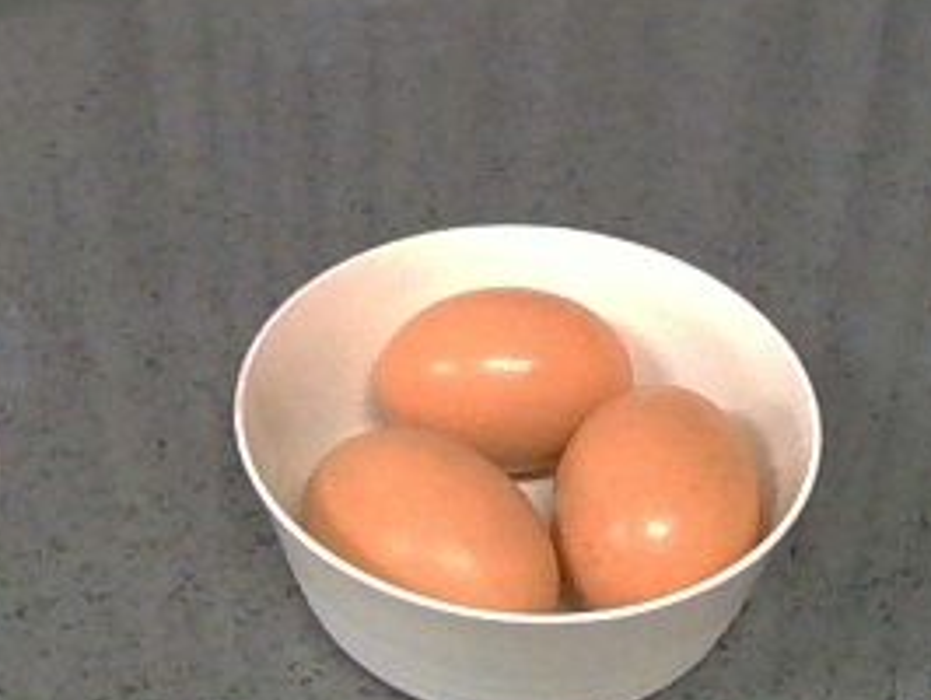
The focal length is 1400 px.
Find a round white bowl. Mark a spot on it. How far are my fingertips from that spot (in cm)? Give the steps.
Where the fingertips would meet: pixel (531, 460), depth: about 10.0 cm
Round white bowl: pixel (526, 670), depth: about 25.8 cm
Forward = object depth - fingertip depth = 25.8 - 10.0 = 15.8 cm
Right of the fingertips: about 1.2 cm
Down from the fingertips: about 7.5 cm
Total distance = sqrt(forward^2 + right^2 + down^2) = sqrt(15.8^2 + 1.2^2 + 7.5^2) = 17.5 cm
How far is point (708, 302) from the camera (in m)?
0.312
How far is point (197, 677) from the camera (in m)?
0.284
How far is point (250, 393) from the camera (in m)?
0.284
